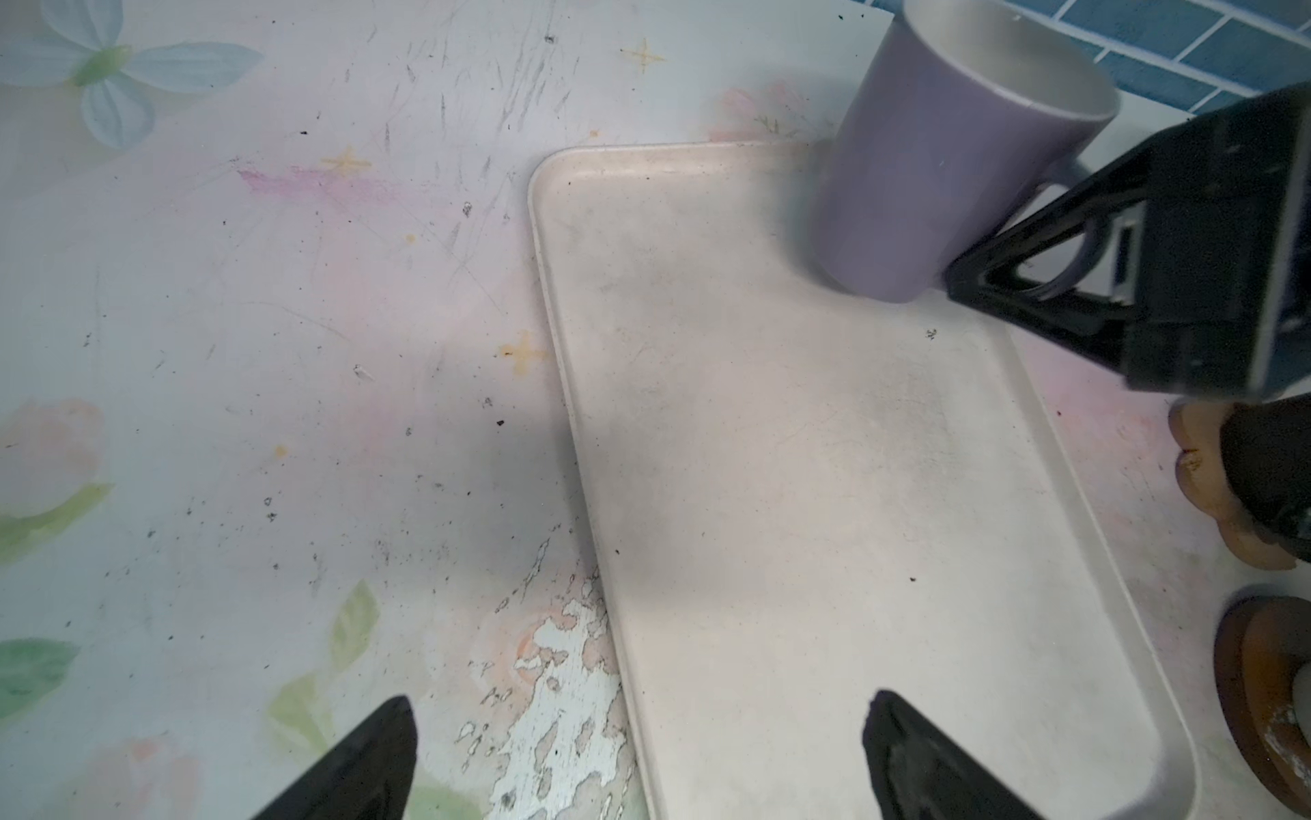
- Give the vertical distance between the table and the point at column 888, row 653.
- about 0.0cm
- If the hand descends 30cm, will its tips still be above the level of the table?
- no
